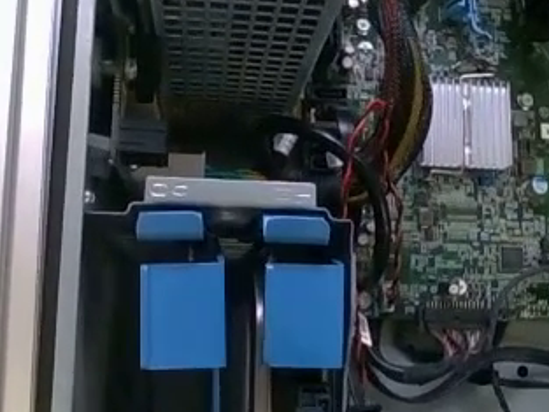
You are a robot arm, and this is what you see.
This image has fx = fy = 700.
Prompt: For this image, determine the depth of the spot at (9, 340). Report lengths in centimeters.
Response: 31.4

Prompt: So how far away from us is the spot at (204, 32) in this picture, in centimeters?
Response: 20.8

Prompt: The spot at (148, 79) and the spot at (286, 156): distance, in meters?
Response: 0.096

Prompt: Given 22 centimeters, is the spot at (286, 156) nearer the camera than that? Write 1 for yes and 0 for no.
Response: 0

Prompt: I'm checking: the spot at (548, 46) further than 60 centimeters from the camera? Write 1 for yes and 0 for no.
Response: 0

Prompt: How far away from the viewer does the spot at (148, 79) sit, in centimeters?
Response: 20.8

